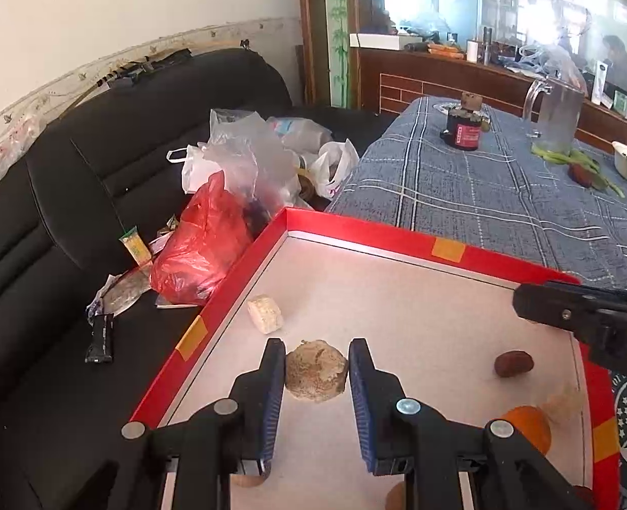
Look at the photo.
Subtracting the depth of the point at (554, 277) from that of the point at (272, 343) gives -8.0 centimeters.
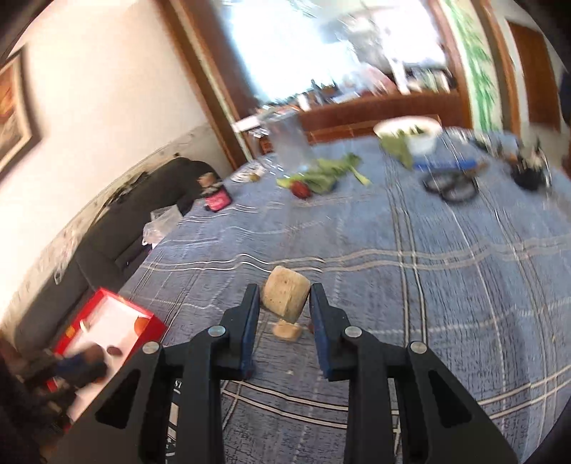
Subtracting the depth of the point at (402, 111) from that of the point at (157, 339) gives -42.5 centimeters.
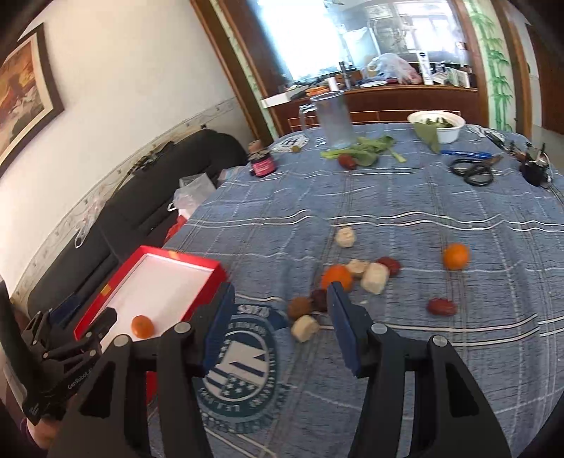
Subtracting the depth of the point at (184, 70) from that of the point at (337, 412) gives -103.5 centimeters.
